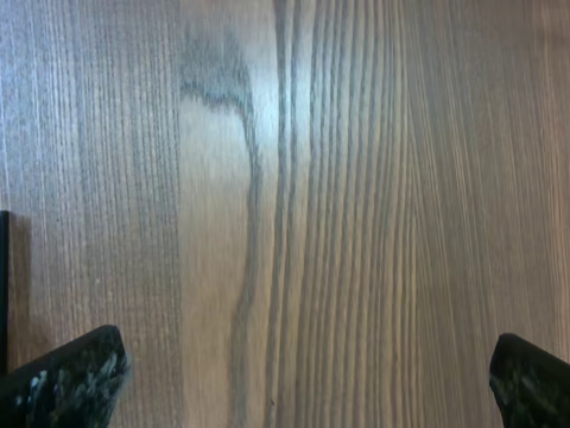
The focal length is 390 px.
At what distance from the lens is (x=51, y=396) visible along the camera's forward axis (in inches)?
2.87

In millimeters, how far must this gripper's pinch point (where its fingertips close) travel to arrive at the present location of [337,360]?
158

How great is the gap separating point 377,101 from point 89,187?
0.19 m

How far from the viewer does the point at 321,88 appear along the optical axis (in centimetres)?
25.2

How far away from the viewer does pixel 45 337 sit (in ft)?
0.69

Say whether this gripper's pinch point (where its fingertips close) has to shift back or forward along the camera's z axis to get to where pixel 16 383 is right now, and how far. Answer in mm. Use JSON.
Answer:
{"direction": "back", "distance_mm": 28}

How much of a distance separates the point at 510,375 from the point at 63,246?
8.46 inches

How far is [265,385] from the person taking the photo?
0.23 metres

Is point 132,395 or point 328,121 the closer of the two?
point 132,395

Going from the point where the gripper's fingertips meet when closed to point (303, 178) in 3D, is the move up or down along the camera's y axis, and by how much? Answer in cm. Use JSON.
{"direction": "up", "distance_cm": 5.6}

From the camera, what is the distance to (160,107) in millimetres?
230

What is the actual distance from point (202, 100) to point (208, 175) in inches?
1.80

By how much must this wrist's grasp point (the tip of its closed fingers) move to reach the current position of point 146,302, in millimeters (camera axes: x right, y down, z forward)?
(-83, 15, 125)

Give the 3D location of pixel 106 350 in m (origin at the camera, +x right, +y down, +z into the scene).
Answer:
(-0.041, 0.031, 0.091)

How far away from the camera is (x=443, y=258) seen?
26.1cm

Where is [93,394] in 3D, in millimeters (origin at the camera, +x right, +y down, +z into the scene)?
(-41, 39, 86)

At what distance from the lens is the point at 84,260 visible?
21.6cm

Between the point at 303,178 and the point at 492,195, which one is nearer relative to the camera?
the point at 303,178

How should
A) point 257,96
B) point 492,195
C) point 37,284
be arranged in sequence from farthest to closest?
point 492,195, point 257,96, point 37,284

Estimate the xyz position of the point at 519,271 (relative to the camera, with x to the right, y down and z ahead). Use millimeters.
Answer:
(175, 43, 273)

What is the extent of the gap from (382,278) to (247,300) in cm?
8.9

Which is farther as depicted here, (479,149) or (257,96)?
(479,149)

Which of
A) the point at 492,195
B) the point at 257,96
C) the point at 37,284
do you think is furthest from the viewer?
the point at 492,195

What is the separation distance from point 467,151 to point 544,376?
9.06 inches

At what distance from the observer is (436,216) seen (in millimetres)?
262

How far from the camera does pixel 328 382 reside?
0.24 metres

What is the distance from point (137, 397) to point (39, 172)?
13.2cm
